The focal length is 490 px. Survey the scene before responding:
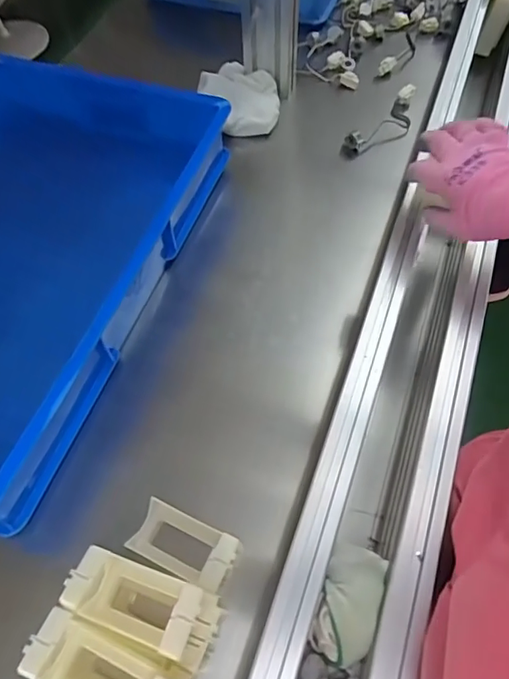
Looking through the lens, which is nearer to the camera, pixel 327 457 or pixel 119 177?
pixel 327 457

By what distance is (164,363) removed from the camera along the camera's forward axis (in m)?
0.692

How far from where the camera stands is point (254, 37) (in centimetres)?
77.8

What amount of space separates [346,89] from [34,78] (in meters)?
0.510

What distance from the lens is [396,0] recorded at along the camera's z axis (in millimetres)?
953

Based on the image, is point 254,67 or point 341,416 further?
point 254,67

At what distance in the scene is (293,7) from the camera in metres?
0.738

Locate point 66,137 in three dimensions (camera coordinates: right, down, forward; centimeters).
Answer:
(-28.8, -30.9, 74.7)

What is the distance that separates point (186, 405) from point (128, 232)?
0.947ft

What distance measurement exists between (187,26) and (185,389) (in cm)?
82.3

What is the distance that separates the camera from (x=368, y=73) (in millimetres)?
850

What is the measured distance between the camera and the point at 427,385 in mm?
511

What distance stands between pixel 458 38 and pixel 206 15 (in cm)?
58.2

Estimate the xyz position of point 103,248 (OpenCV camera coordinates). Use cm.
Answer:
(-23.5, -14.1, 76.0)

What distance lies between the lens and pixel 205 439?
0.732 meters

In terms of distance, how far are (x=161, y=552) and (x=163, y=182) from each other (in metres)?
0.539

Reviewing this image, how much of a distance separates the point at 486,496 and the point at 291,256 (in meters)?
0.513

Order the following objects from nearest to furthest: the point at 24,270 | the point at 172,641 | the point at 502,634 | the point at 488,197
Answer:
1. the point at 502,634
2. the point at 172,641
3. the point at 488,197
4. the point at 24,270

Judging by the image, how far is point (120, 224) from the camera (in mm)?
769

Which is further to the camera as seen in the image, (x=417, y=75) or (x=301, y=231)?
(x=417, y=75)

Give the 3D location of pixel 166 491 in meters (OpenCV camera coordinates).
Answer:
(-0.127, 0.218, 0.702)

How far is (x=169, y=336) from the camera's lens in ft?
2.223

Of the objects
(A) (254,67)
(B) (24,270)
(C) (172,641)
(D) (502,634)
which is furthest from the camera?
(A) (254,67)
